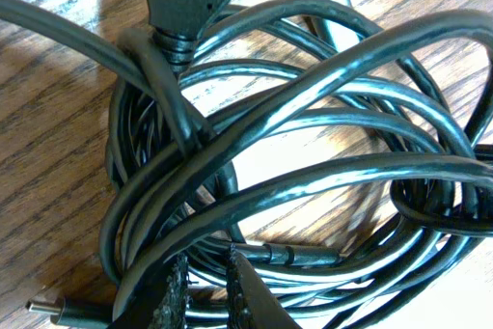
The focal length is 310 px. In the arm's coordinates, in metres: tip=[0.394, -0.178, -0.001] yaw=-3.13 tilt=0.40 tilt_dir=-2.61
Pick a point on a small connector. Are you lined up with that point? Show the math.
Small connector: at (74, 314)
Where the gripper would land: (206, 267)
Offset right in the picture: about -0.039 m
Offset up in the picture: about -0.010 m
Picture right, in the arm's axes = (cos(yaw), sin(yaw)) = (cos(-3.13), sin(-3.13)) = (-1.000, -0.012)
Picture up, in the arm's axes = (-sin(yaw), cos(yaw)) = (0.012, -1.000)
Move = offset right * picture right + offset up * picture up = -0.039 * (-1.000, -0.012) + (-0.010) * (0.012, -1.000) = (0.039, 0.010) m
Target = tip + move = (0.394, -0.178) + (0.039, 0.010) = (0.433, -0.168) m
Length of the move = sqrt(0.039^2 + 0.010^2) = 0.040 m
Lined up (within 0.02 m)? 0.040 >= 0.02, so no
